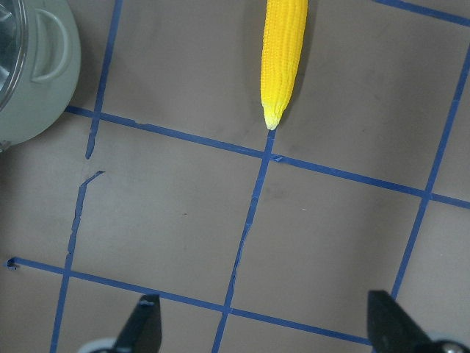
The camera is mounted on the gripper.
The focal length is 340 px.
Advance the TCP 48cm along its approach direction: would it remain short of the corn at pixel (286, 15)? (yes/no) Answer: no
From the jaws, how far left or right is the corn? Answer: 4.6cm right, approximately.
